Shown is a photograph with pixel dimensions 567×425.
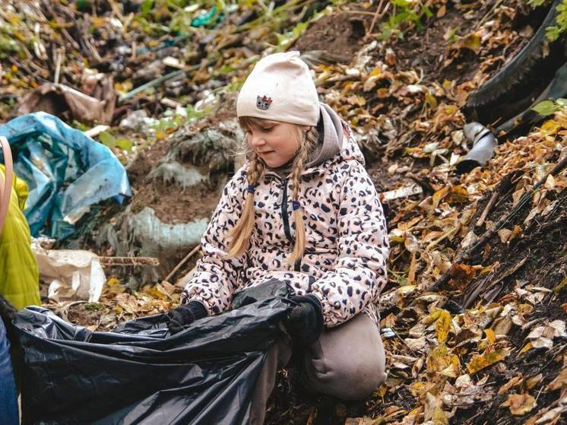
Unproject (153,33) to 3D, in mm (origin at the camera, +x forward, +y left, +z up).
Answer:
(10211, 1881, 2578)

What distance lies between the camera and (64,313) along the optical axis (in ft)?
13.9

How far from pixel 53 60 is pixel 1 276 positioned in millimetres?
6450

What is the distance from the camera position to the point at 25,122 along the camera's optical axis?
5594 millimetres

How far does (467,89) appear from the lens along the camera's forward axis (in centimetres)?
526

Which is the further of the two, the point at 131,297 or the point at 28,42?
the point at 28,42

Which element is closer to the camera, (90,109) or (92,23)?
(90,109)

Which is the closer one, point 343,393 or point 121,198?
point 343,393

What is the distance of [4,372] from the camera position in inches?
97.3

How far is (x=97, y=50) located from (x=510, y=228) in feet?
25.9

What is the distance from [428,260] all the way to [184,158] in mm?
2385

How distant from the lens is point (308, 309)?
2670 mm

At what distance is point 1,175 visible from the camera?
3.21 meters

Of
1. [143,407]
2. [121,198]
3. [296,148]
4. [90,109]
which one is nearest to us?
[143,407]

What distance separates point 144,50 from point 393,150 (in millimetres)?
5770

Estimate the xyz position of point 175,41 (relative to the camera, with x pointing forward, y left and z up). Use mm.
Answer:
(9750, 1492, 2357)

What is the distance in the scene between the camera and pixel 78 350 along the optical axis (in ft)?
8.38

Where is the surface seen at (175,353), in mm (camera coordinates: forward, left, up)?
(2568, 390, -510)

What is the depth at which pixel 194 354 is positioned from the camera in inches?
102

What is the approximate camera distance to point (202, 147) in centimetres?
540

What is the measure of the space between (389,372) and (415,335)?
28cm

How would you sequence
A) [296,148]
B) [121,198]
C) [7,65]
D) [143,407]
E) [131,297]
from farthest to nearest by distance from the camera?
[7,65] → [121,198] → [131,297] → [296,148] → [143,407]

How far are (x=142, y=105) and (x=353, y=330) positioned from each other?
5.98 meters
